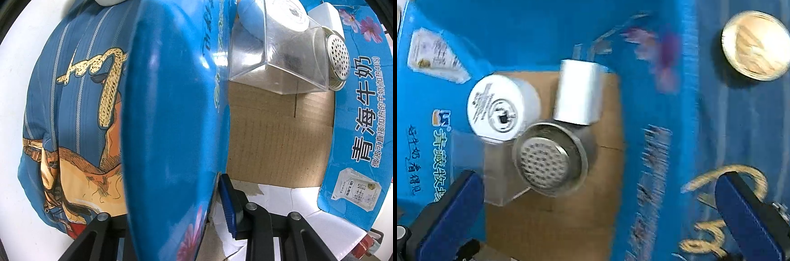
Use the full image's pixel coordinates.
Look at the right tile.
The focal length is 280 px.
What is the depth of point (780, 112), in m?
0.229
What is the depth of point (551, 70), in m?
0.296
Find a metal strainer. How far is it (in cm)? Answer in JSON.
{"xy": [548, 159], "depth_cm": 22.9}
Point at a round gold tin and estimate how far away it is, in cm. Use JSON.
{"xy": [758, 51], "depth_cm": 22.2}
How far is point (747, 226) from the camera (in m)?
0.074
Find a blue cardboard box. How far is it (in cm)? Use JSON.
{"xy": [551, 3], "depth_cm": 21.3}
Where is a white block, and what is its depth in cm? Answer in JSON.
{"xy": [581, 98], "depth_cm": 23.1}
